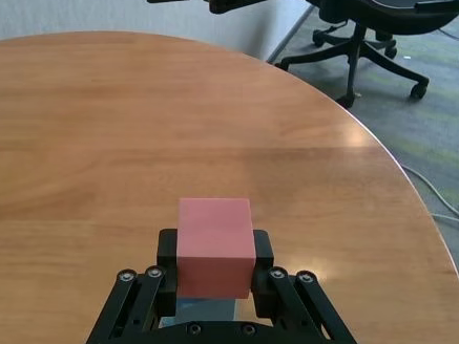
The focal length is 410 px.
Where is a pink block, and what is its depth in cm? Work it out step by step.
Position in the image: (216, 244)
Opposite edges: (215, 198), (215, 297)
Span in the image = 297 - 198 = 99 px
Physical span: about 3.8 cm
Distance = focal length * physical span / span in the image = 410 * 3.8 / 99 = 15.7 cm
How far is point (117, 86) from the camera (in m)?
0.426
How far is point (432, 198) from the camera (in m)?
1.303
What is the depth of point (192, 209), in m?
0.166
